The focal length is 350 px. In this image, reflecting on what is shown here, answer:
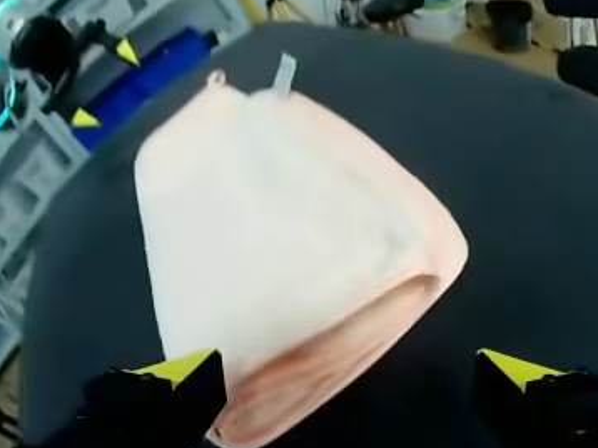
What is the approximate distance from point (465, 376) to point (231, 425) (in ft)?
0.41

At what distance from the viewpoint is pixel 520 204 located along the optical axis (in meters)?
0.18

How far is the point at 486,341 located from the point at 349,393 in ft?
0.24

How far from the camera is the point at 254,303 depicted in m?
0.18

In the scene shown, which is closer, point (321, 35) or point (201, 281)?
point (201, 281)

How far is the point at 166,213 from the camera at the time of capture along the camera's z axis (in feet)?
0.99

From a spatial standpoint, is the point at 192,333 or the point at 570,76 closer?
the point at 192,333

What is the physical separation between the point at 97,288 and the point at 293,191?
0.28 metres

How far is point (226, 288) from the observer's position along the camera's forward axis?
20.1 cm

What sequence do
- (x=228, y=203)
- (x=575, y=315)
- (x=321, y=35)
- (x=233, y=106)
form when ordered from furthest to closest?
(x=321, y=35)
(x=233, y=106)
(x=228, y=203)
(x=575, y=315)

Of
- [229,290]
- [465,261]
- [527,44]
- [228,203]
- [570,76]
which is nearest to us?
[465,261]

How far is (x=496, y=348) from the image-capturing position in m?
0.14

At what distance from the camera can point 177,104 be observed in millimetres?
612

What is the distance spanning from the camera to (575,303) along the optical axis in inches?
5.18

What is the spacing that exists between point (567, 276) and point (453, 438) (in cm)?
10.1

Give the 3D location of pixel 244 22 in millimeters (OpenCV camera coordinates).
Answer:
(-370, -1218, 1887)

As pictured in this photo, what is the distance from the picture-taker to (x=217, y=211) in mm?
258

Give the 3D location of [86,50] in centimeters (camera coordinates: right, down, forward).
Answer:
(-30.4, -23.6, 38.0)

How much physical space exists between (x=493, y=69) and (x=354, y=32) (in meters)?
0.25

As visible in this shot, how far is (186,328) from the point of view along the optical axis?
0.20 meters

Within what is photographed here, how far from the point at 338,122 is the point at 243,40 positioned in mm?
542

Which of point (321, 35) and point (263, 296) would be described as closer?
point (263, 296)

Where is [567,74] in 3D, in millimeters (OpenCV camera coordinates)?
(811, -485, 788)
